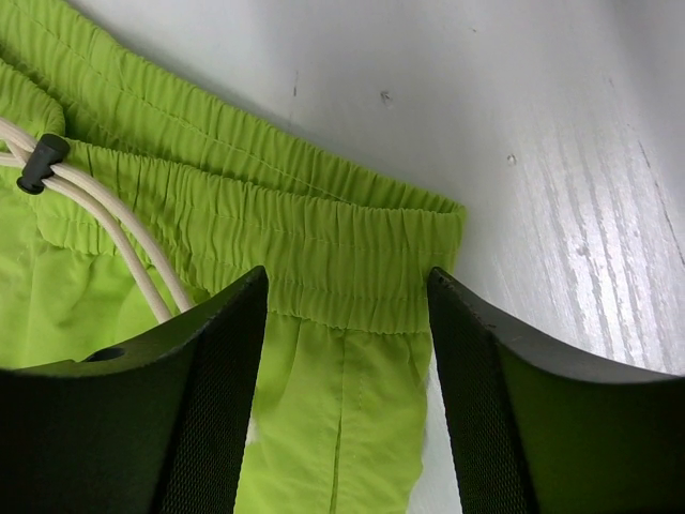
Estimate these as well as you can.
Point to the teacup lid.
Can't see any teacup lid.
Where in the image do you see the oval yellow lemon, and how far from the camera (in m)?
Oval yellow lemon not visible.
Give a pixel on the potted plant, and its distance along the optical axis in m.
Can't see any potted plant.
how far away is the spot at (424,354) from the white drawstring seen at (107,214)
Approx. 0.141 meters.
